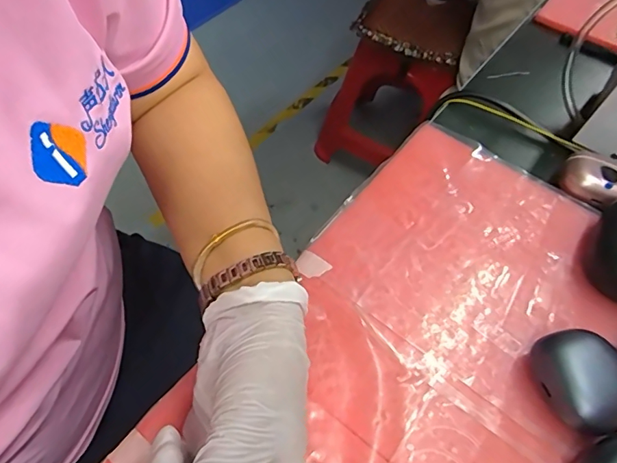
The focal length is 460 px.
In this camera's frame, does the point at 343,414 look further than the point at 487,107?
No

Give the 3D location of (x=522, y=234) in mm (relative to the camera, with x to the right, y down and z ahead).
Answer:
(160, 2, 369)

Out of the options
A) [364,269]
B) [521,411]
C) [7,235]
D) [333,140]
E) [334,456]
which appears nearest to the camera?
[7,235]

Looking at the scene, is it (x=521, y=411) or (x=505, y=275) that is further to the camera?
(x=505, y=275)

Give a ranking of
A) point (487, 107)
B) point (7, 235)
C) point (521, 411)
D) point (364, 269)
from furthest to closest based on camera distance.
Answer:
point (487, 107) > point (364, 269) > point (521, 411) > point (7, 235)

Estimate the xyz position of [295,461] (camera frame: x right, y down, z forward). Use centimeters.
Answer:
(-0.7, 10.6, 21.4)

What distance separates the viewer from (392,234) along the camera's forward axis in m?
0.355

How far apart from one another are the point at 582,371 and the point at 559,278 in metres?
0.084

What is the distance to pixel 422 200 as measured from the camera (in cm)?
37.9

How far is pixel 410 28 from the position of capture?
1228 mm

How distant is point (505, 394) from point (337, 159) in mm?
1081

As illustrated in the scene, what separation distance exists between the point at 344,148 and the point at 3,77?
1.169 metres

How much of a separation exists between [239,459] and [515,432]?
0.178 m

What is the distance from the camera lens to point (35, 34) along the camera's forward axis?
0.572 feet

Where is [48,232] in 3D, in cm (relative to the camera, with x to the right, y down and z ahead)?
(-11.3, 0.0, 18.8)

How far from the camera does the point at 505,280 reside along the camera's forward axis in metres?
0.342

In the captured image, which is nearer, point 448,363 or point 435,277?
point 448,363

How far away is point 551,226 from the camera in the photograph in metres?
0.382

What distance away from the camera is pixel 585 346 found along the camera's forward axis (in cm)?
29.0

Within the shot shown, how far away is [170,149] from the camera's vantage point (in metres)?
0.303

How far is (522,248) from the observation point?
1.186 ft

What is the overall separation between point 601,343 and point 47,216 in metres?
0.312

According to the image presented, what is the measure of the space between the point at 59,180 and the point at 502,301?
28.8cm
